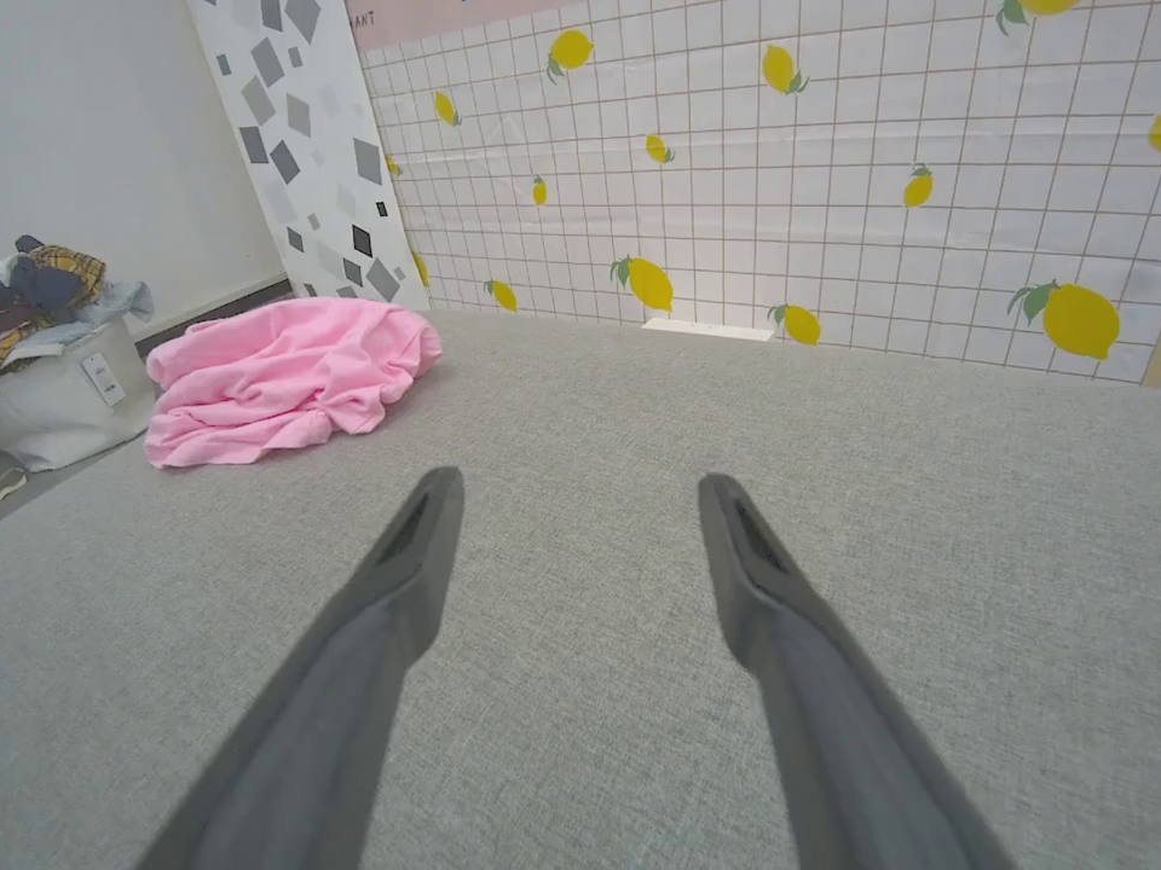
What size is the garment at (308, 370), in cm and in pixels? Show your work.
True size ~ 19.6 cm
Edges: (156, 409), (437, 338)
Size in the image = sqrt((437 - 156)**2 + (409 - 338)**2) = 290 px
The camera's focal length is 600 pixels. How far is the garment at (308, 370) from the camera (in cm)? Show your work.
Distance from the camera = focal length * true size / size in the image = 600 * 19.6 / 290 = 40.6 cm
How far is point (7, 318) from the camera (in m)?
1.086
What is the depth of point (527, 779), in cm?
18.8
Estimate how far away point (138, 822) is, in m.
0.206
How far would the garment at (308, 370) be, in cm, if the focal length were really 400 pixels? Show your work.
Distance from the camera = focal length * true size / size in the image = 400 * 19.6 / 290 = 27.0 cm
